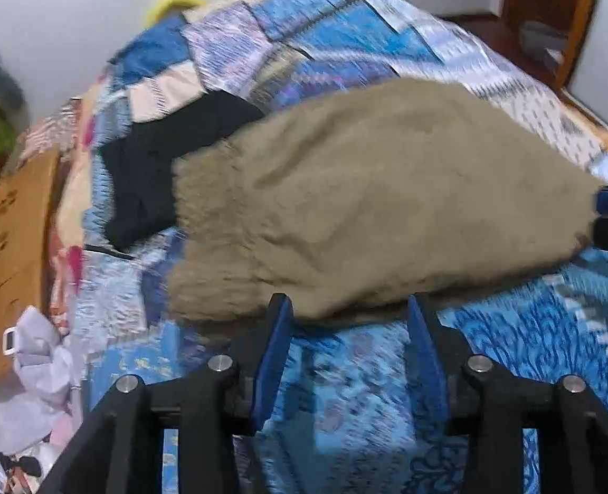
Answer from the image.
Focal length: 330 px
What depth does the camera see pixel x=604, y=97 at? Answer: 824 mm
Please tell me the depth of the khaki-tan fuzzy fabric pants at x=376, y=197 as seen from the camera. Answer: 170 mm
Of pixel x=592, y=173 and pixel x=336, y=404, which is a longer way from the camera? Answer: Pixel x=592, y=173
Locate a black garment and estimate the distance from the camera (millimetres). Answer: x=149, y=176, 428 mm
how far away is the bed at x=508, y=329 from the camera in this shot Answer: 140 mm
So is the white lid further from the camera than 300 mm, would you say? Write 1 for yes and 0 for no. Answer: Can't see any white lid
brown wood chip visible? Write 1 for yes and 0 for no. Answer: 0
